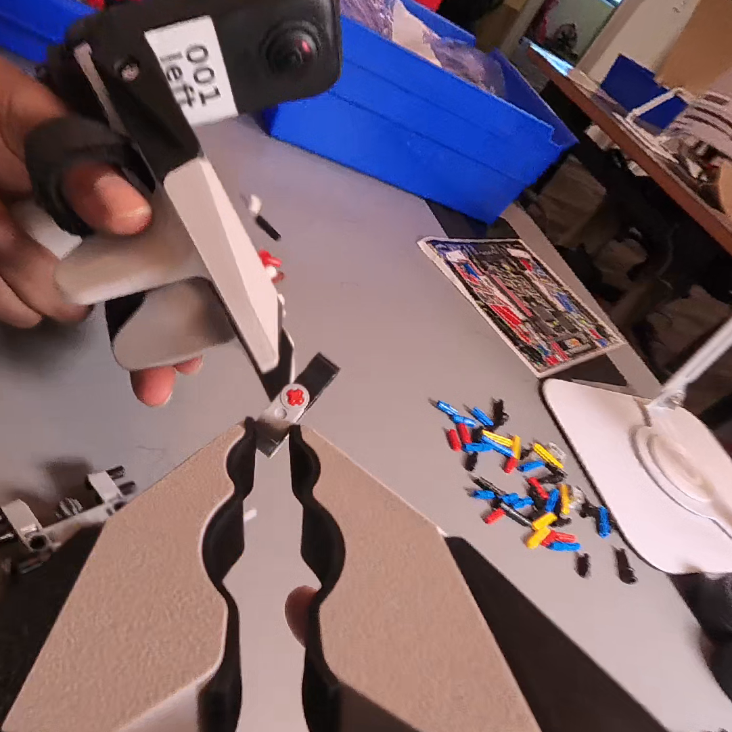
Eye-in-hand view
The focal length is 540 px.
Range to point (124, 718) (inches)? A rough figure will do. 2 in.
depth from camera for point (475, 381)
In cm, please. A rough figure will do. 42 cm.
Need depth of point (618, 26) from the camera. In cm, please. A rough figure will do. 493 cm.
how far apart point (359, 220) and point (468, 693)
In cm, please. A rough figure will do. 47 cm.
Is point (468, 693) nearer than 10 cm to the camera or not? Yep.
